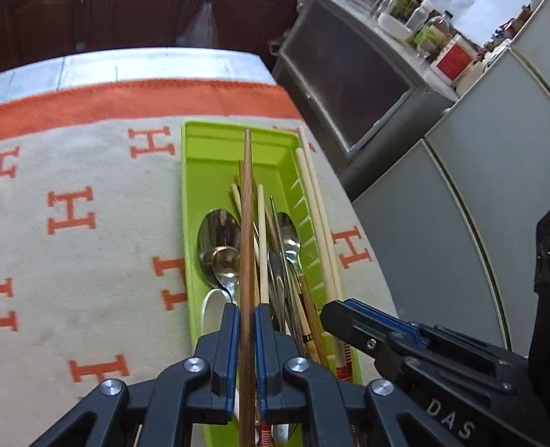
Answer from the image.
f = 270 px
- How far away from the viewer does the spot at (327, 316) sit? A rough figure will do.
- Approximately 6 inches
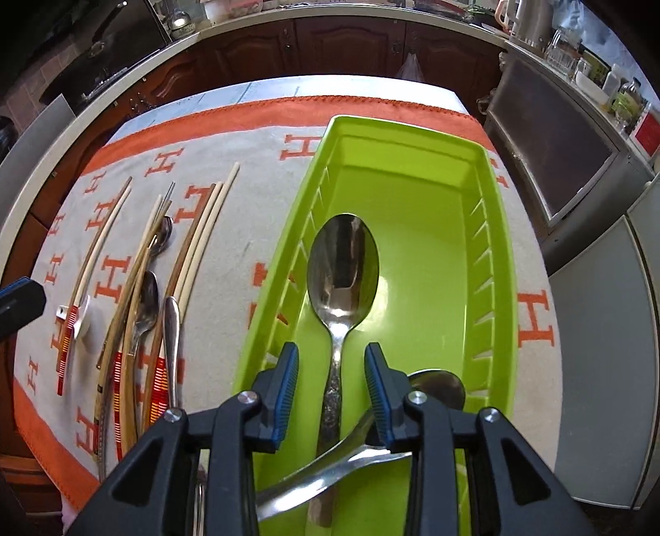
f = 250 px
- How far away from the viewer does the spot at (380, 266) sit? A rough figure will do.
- Approximately 6 inches
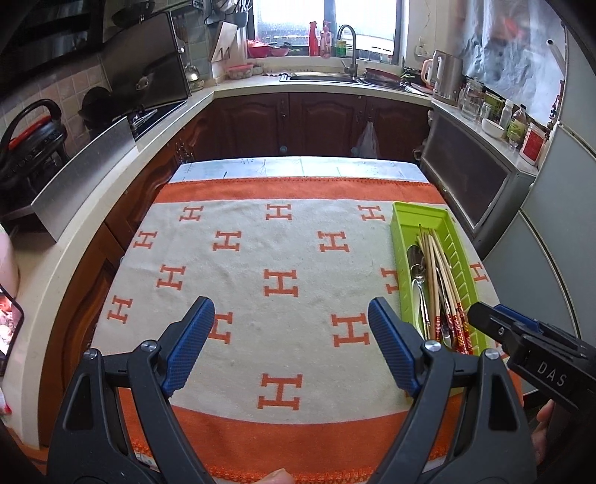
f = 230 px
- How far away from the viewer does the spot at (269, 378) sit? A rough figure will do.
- Approximately 9 inches
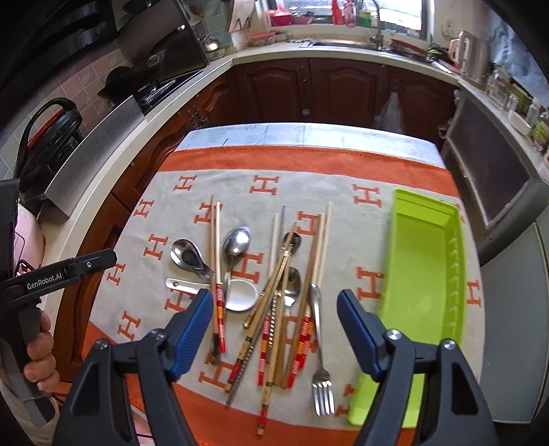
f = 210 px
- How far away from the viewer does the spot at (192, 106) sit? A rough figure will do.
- Approximately 23 inches
